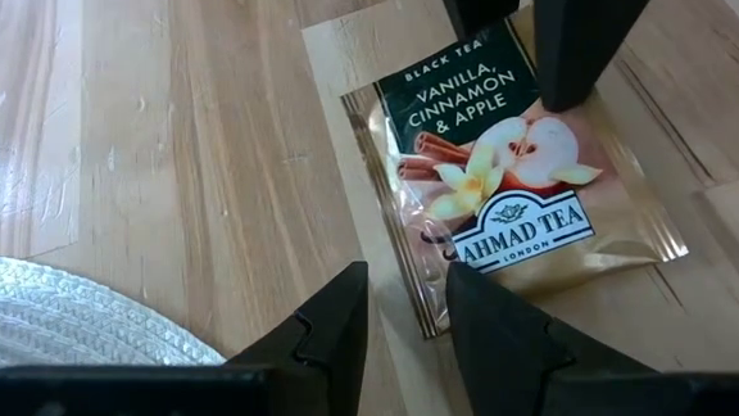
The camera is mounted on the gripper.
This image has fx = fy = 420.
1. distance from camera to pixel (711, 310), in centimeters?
about 9.2 cm
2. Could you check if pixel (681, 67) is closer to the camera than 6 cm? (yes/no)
no
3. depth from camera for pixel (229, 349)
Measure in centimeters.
about 10.8 cm
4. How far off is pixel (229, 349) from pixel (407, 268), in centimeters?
about 5.1 cm
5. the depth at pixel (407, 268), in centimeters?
about 10.7 cm
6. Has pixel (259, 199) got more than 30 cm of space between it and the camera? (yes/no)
no
